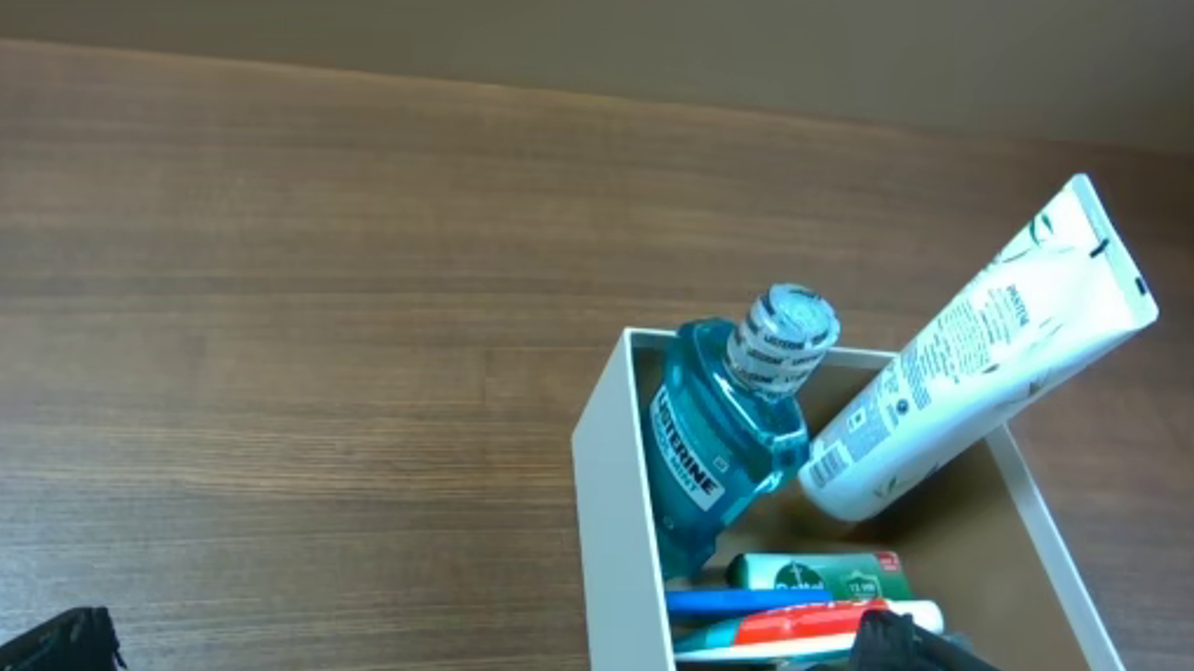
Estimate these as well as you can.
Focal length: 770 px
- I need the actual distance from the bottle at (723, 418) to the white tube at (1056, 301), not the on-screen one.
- 5.1 in
